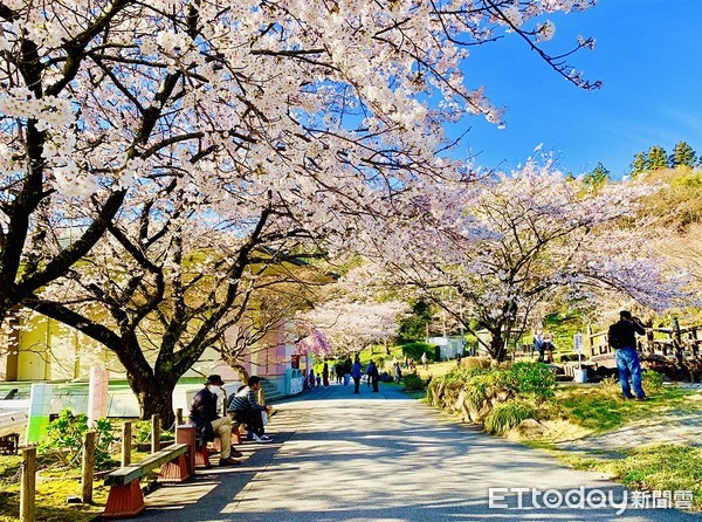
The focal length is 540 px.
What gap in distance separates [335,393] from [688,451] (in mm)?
19386

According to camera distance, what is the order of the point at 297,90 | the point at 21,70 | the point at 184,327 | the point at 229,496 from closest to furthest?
the point at 21,70 → the point at 297,90 → the point at 229,496 → the point at 184,327

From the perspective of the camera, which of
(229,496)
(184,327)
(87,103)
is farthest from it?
(184,327)

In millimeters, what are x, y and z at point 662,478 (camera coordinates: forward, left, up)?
(6004, -3480, -2423)

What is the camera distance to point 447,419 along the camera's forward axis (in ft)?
43.4

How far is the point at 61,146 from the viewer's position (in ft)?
11.6

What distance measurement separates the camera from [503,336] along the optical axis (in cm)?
1404

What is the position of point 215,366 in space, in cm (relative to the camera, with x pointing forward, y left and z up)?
(2033, 511, -400)

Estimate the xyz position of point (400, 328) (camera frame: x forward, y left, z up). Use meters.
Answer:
(42.94, -3.97, -5.37)

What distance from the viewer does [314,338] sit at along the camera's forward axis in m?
28.0

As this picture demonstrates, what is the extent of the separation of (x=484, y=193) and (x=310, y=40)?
8.44m

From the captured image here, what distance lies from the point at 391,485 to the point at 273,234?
491 cm

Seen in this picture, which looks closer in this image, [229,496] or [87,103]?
[229,496]

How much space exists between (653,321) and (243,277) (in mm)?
18383

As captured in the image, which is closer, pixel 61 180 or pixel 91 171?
pixel 61 180

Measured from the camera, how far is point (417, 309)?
4212cm

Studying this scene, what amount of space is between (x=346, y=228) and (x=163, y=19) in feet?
12.8

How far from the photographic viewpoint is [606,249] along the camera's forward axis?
48.6 feet

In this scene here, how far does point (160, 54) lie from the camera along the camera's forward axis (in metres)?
4.48

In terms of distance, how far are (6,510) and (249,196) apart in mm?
4841

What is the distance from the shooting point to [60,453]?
852 centimetres

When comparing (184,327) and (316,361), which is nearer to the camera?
(184,327)

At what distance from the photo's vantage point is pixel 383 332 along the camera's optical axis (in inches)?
1391
